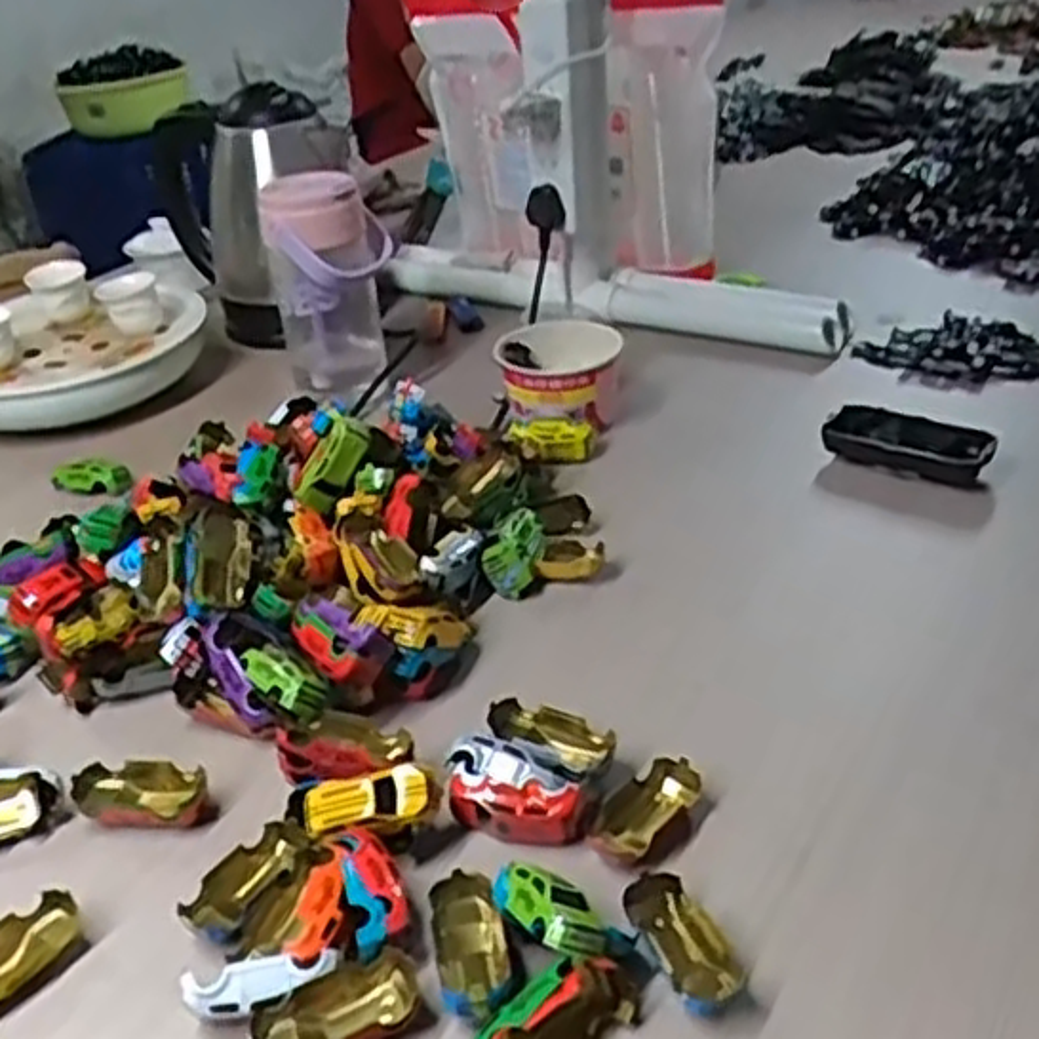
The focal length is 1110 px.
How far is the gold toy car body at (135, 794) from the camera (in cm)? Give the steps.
Endpoints: (70, 794), (211, 794)
Actual size ≈ 7.1 cm
Apparent size = 211 − 70 = 141 px
Depth = focal length × actual size / apparent size = 1110 × 7.1 / 141 = 55.9 cm
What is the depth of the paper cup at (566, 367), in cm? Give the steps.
Endpoints: (492, 356), (621, 356)
Actual size ≈ 10.0 cm
Apparent size = 621 − 492 = 129 px
Depth = focal length × actual size / apparent size = 1110 × 10.0 / 129 = 86.0 cm
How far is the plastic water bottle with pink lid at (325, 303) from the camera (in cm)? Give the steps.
Endpoints: (300, 173), (352, 406)
Actual size ≈ 19.2 cm
Apparent size = √((352 − 300)² + (406 − 173)²) = 239 px
Depth = focal length × actual size / apparent size = 1110 × 19.2 / 239 = 89.2 cm
